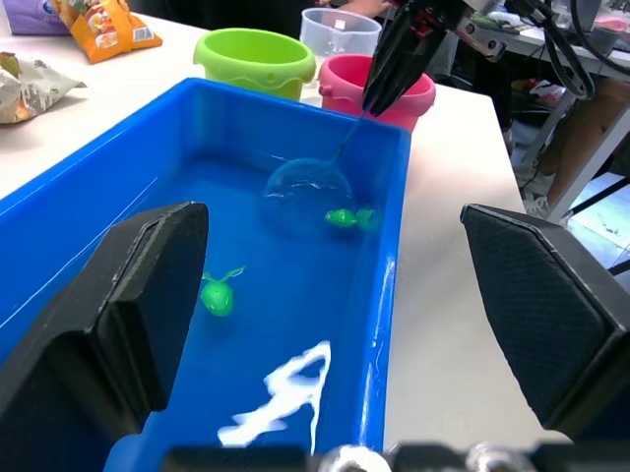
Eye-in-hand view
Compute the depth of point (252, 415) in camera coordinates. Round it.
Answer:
18 cm.
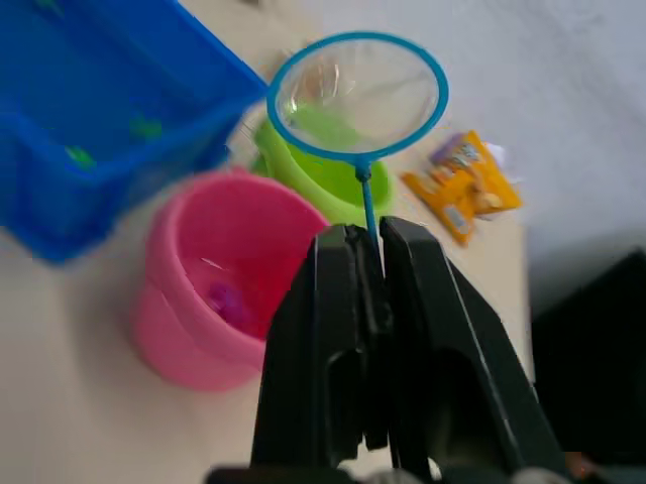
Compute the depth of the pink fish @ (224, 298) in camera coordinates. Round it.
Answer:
25 cm.
